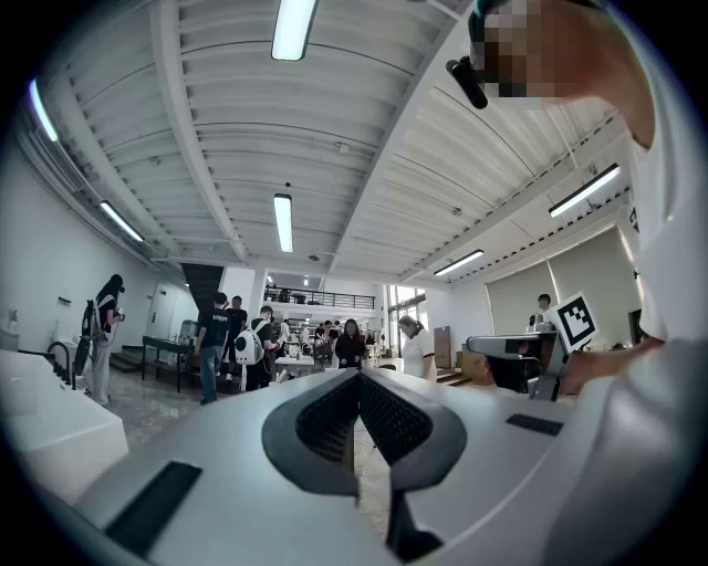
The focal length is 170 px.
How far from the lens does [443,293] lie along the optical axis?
16.234 feet

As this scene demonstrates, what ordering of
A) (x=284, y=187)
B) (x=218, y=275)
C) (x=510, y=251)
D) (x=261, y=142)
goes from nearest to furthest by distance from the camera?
(x=261, y=142), (x=284, y=187), (x=510, y=251), (x=218, y=275)

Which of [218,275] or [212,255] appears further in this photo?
[218,275]

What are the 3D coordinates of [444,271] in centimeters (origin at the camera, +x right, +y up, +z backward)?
(178.7, 26.8, -314.5)

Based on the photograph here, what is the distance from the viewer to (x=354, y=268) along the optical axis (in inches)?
155.12

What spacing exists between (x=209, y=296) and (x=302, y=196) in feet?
12.172

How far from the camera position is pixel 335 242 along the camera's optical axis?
2911 mm

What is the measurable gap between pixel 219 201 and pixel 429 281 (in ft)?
16.251

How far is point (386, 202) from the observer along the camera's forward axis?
1987 mm

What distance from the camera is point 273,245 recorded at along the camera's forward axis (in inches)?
117.49

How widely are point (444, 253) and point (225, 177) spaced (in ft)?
11.722

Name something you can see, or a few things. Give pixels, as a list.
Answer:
- dark balcony railing [320,295]

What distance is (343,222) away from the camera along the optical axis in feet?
7.851

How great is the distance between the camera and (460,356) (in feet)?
13.344

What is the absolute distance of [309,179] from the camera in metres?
1.652

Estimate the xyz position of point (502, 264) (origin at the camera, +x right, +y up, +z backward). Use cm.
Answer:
(355.5, 48.2, -326.4)

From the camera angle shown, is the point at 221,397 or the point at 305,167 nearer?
the point at 305,167

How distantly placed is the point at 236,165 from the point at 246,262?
2.267m
